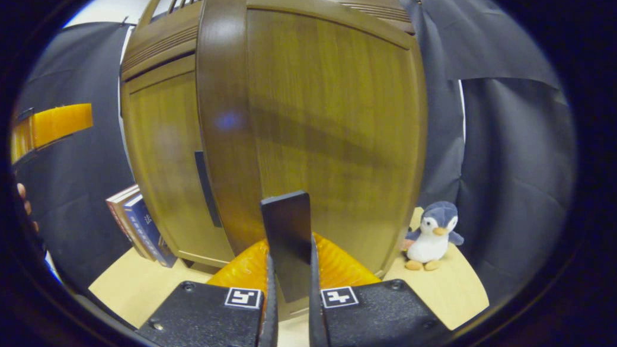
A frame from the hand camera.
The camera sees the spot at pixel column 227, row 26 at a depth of 0.080 meters.
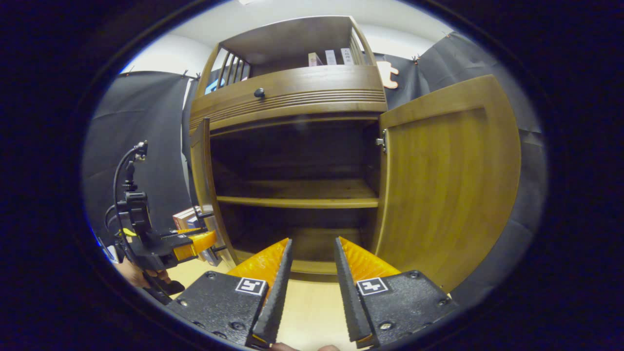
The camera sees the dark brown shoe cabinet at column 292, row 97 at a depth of 0.321 meters.
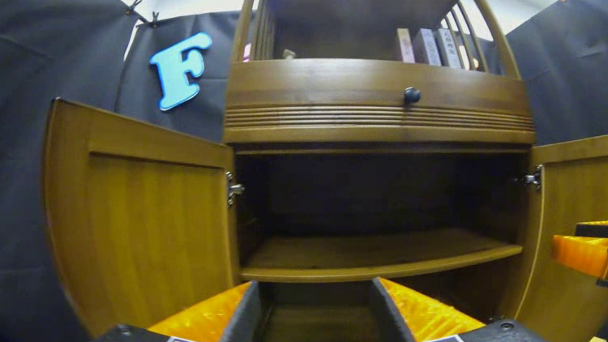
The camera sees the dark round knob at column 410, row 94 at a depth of 0.315 meters.
